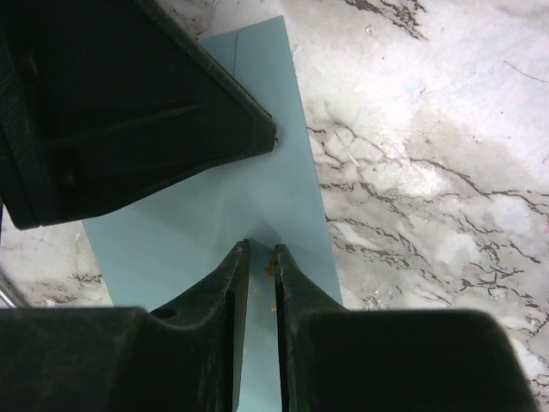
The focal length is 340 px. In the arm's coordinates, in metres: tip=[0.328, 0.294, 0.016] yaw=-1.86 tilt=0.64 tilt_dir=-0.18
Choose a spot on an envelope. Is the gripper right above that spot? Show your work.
Envelope: at (155, 246)
Where the gripper would land: (264, 250)
Error right in the picture ≈ -0.052 m
Error up in the picture ≈ 0.001 m
Picture right, in the arm's axes = (cos(yaw), sin(yaw)) = (cos(-1.86), sin(-1.86)) = (-0.285, -0.958)
Picture up, in the arm's axes = (-sin(yaw), cos(yaw)) = (0.958, -0.285)
Move = error right · picture right + error up · picture up = -0.052 · (-0.285, -0.958) + 0.001 · (0.958, -0.285) = (0.016, 0.050) m
Target = tip + move = (0.328, 0.294) + (0.016, 0.050) = (0.344, 0.344) m
Length of the move = √(0.016² + 0.050²) = 0.052 m
Lined up (within 0.02 m)? 0.052 ≥ 0.02, so no
